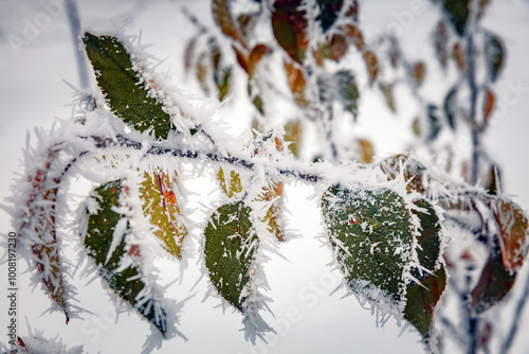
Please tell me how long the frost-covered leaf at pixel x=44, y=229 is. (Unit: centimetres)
5.0 centimetres.

